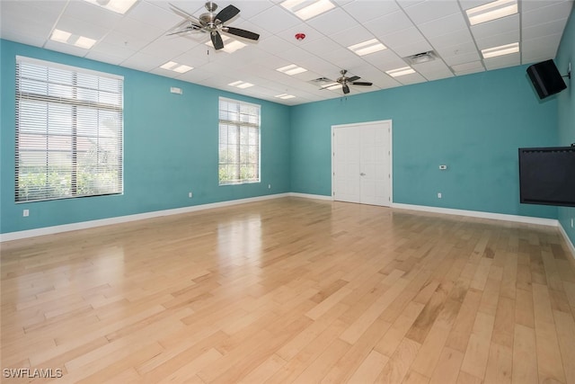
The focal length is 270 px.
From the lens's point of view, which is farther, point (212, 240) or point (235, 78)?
point (235, 78)

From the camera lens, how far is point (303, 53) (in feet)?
17.2

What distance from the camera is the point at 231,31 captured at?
3660 mm

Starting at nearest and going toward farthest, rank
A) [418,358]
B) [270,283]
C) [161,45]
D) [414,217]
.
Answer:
1. [418,358]
2. [270,283]
3. [161,45]
4. [414,217]

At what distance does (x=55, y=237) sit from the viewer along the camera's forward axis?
482 centimetres

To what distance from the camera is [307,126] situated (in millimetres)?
9867

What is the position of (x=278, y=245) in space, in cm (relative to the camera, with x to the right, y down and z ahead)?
(-15, 84, 435)

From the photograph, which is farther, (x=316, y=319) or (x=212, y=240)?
(x=212, y=240)

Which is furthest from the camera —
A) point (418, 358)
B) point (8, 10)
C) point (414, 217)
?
point (414, 217)

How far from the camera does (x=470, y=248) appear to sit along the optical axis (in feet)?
13.6

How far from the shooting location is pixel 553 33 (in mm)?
4422

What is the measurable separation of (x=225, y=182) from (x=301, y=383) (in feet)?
23.2

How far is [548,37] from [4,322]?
7.93m

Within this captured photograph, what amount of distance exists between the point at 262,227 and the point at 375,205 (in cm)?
417

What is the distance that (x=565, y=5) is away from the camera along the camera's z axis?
3627mm

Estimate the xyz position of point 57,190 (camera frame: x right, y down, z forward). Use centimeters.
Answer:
(-439, -3, 520)

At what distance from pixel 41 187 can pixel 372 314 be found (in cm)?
599

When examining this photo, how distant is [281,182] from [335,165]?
210 cm

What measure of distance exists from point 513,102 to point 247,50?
5.79m

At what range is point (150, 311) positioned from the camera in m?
2.40

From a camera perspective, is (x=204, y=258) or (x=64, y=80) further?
(x=64, y=80)

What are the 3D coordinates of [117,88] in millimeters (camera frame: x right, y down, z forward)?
(-3696, -2243, 5930)

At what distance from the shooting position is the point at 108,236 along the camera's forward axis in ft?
16.2
